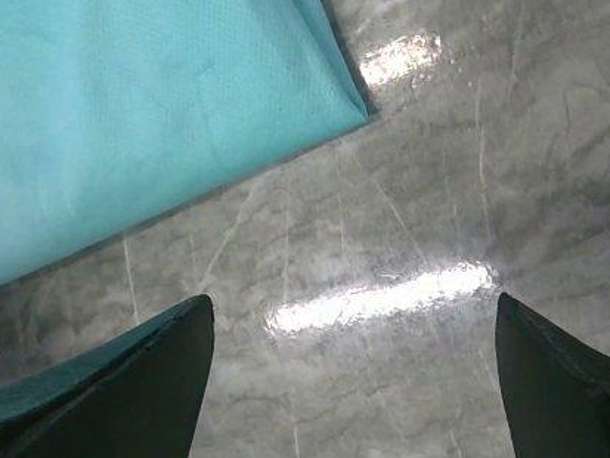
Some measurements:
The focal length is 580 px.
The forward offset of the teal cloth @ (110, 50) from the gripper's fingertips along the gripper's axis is 77 mm.
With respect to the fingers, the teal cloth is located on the left.
